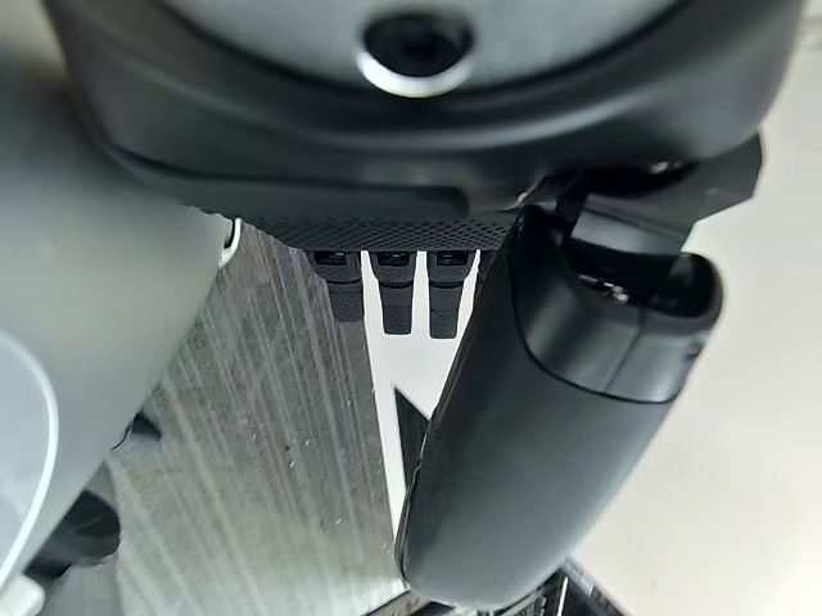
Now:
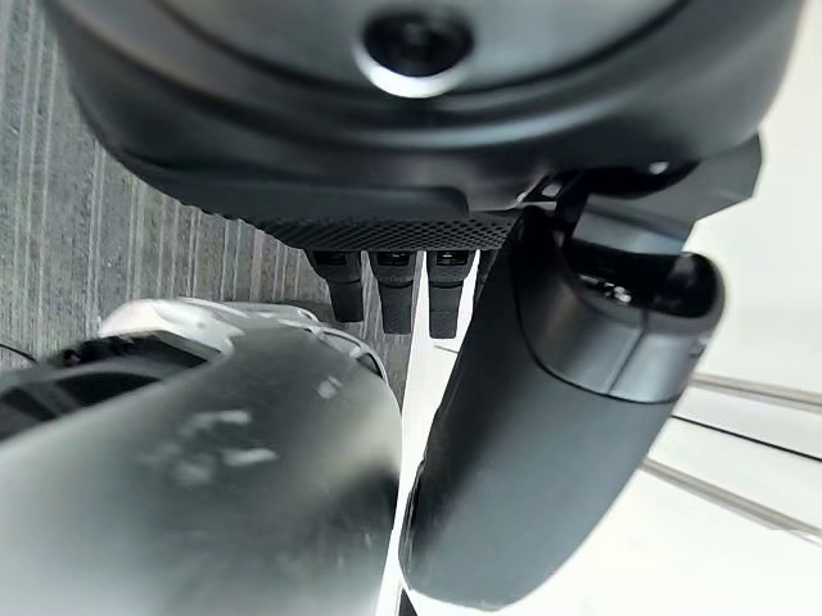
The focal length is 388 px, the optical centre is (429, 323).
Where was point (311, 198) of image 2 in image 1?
on the gripper
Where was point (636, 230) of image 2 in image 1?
on the gripper
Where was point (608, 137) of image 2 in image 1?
on the gripper
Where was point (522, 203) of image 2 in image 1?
on the gripper
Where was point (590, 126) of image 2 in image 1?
on the gripper
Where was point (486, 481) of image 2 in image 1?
moved
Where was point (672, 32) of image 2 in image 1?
on the gripper
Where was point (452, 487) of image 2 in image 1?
on the gripper
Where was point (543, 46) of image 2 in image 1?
on the gripper
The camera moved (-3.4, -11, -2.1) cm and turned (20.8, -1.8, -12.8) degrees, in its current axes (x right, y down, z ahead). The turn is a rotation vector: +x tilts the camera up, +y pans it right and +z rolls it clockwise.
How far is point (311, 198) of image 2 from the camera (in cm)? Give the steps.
Same point in image 1: it moves with the camera, so can't triangulate
Depth by eye ≈ 6.1 cm
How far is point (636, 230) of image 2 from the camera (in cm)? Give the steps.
Same point in image 1: it moves with the camera, so can't triangulate
Depth by eye ≈ 5.6 cm
